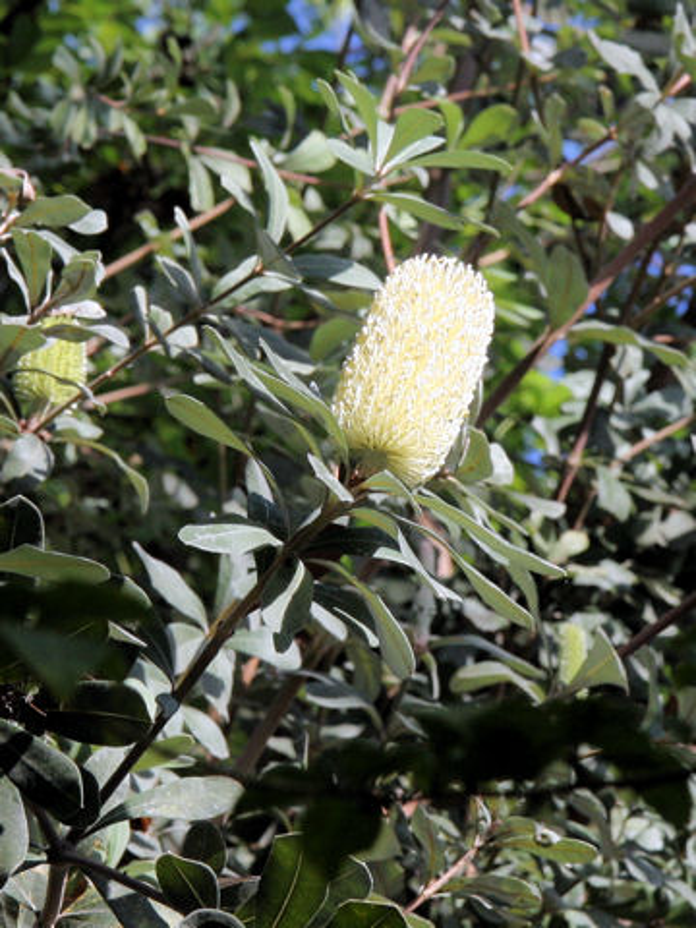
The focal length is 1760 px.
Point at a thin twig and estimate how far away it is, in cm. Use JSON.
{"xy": [188, 319], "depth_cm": 99.6}
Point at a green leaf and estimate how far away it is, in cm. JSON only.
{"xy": [178, 801], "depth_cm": 80.0}
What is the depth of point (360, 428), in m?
0.852
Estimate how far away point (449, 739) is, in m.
0.536
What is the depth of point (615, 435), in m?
1.305
